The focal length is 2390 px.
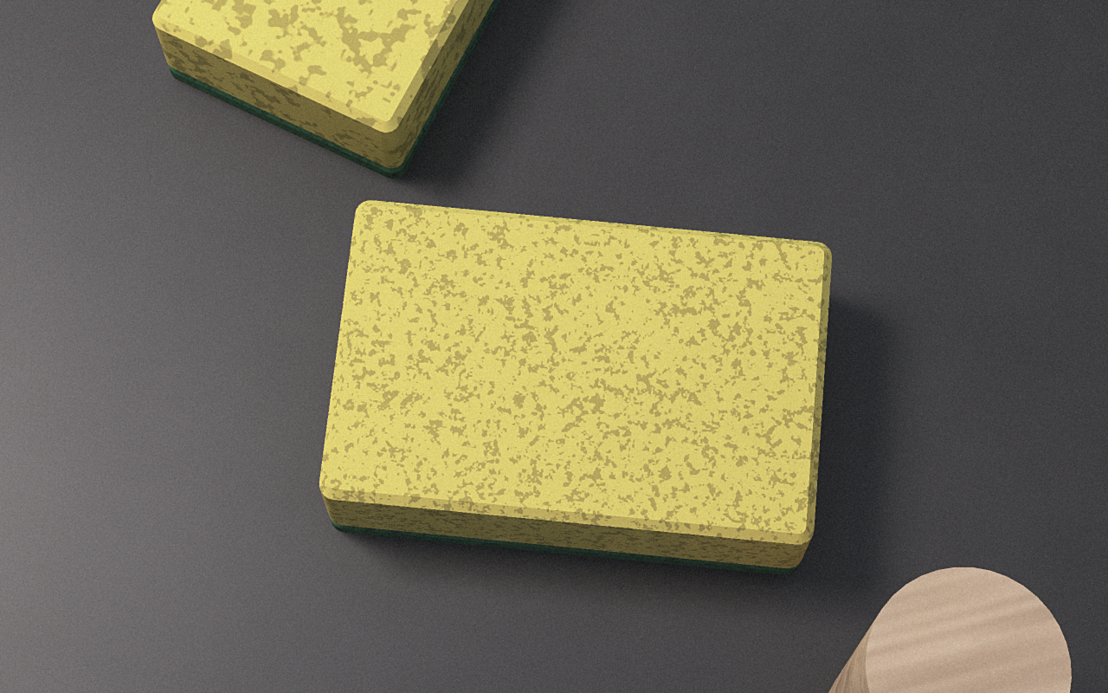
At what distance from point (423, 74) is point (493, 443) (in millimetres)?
94

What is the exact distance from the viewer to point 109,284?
58.4cm

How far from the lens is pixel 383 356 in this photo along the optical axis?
0.543 meters

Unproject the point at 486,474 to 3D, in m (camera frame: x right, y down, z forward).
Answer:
(-0.015, 0.029, 0.534)

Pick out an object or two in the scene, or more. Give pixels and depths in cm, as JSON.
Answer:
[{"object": "sponge", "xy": [578, 387], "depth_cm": 54.1}]

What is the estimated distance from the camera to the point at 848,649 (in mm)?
556

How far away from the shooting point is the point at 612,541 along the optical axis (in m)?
0.546

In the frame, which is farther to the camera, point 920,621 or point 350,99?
point 350,99

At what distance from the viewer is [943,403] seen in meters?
0.575

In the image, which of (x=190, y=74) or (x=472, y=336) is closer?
(x=472, y=336)

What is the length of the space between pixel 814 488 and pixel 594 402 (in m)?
0.053

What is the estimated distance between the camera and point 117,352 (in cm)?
57.8

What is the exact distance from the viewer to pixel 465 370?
1.778 ft

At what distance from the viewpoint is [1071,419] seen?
0.574 metres

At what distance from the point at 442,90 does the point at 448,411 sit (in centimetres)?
9.4

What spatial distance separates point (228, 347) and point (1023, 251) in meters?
0.196

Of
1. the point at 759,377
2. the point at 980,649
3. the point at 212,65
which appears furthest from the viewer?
the point at 212,65

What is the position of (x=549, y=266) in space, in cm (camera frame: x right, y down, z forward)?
(-0.1, -1.8, 55.0)
